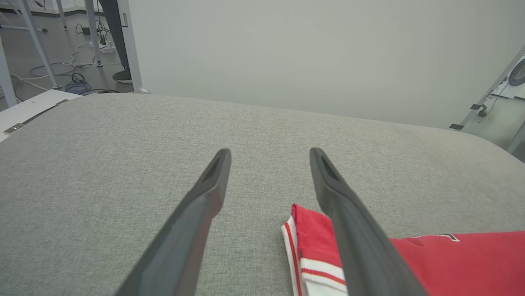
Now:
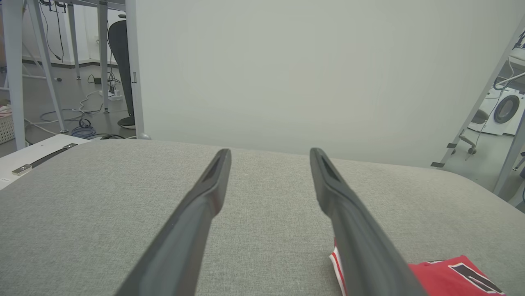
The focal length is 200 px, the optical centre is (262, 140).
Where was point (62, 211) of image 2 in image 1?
[55, 179]
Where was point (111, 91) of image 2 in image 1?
[102, 42]
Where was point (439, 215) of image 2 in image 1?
[473, 182]
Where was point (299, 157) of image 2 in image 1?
[319, 116]
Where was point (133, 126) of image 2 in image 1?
[129, 80]
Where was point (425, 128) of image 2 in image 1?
[453, 86]
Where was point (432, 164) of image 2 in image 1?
[451, 126]
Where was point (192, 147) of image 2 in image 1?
[199, 103]
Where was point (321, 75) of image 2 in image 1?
[347, 18]
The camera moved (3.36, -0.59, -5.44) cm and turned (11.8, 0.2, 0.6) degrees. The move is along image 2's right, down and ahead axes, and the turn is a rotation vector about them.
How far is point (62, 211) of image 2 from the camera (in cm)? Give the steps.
Same point in image 1: (55, 179)
Lens distortion: too large to triangulate
Depth by eye ≈ 25.4 cm
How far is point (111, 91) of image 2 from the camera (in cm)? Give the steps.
Same point in image 1: (102, 42)
Lens distortion: too large to triangulate
Depth by eye ≈ 173.8 cm
